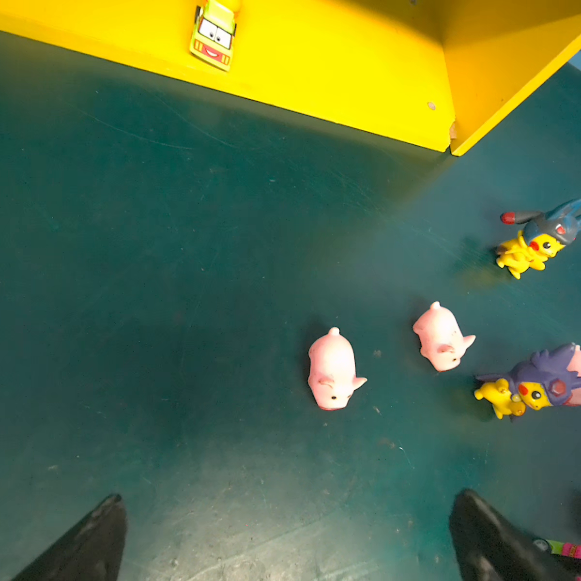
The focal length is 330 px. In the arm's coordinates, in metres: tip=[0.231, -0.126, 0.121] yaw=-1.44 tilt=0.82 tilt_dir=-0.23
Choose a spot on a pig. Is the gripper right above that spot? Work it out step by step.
Pig: pixel (331, 371)
Going straight down, the gripper lands at: (223, 458)
Error right in the image ~ 0.061 m
Error up in the image ~ 0.046 m
Image right, in the arm's axes = (cos(yaw), sin(yaw)) = (cos(-1.44), sin(-1.44)) = (0.130, -0.991)
Image up, in the arm's axes = (-sin(yaw), cos(yaw)) = (0.991, 0.130)
Move = error right * image right + error up * image up = 0.061 * (0.130, -0.991) + 0.046 * (0.991, 0.130) = (0.054, -0.054) m
New position = tip + move = (0.231, -0.126) + (0.054, -0.054) = (0.285, -0.180) m
Distance to move = sqrt(0.054**2 + (-0.054)**2) = 0.076 m
Lined up (within 0.02 m)? 0.076 >= 0.02, so no
